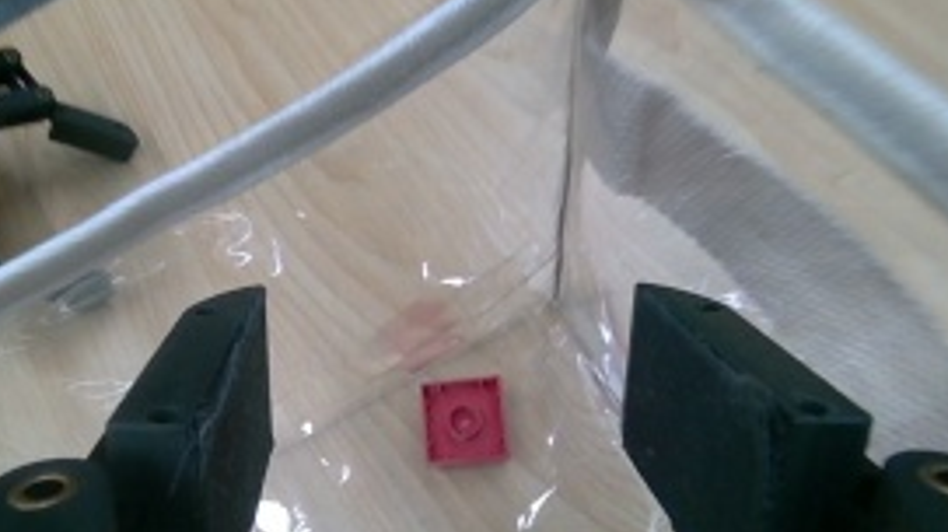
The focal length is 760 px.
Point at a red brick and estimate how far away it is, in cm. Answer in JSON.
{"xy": [467, 425], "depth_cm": 29.3}
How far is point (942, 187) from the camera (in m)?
0.10
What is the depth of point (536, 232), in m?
0.33
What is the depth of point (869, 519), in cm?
6.9
